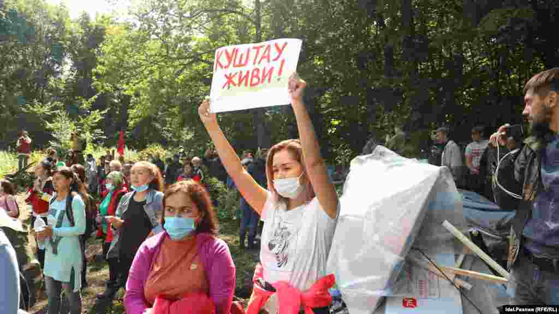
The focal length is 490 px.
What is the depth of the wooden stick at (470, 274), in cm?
267.2
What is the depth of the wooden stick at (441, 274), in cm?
279.7
